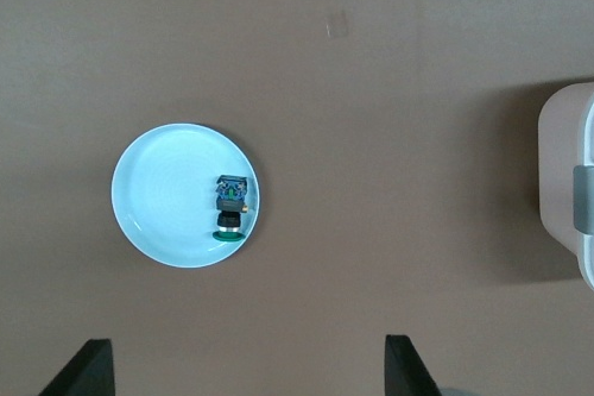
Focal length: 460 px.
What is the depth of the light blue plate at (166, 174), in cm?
57.3
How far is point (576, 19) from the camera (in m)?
0.531
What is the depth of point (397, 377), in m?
0.133
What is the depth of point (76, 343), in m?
0.628
